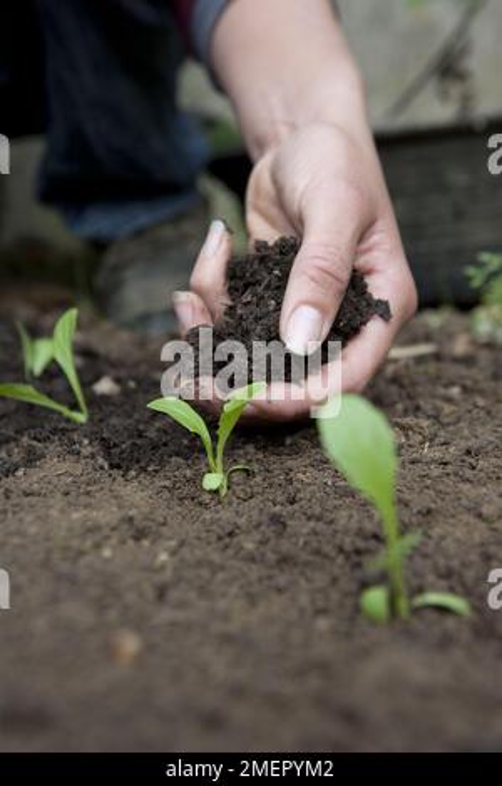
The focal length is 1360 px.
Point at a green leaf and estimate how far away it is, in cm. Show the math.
Position in the image: (362, 449)
Edge pixels: (337, 400), (394, 515)
Span in pixels = √((394 − 337)² + (515 − 400)²) = 128 px
Physical span ≈ 3.7 cm
Depth = focal length × physical span ÷ span in pixels = 1360 × 3.7 ÷ 128 = 39.3 cm
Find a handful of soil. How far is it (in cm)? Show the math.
Position in the image: (268, 303)
Edge pixels: (189, 331), (387, 301)
Span in pixels = √((387 − 189)² + (331 − 301)²) = 200 px
Physical span ≈ 7.9 cm
Depth = focal length × physical span ÷ span in pixels = 1360 × 7.9 ÷ 200 = 53.7 cm
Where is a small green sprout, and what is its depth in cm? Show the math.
Position in the image: (379, 487)
Edge pixels: (343, 397), (409, 616)
Span in pixels = √((409 − 343)² + (616 − 397)²) = 229 px
Physical span ≈ 6.6 cm
Depth = focal length × physical span ÷ span in pixels = 1360 × 6.6 ÷ 229 = 39.2 cm
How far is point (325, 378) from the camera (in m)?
0.525
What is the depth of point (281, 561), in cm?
42.9
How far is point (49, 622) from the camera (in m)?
0.392
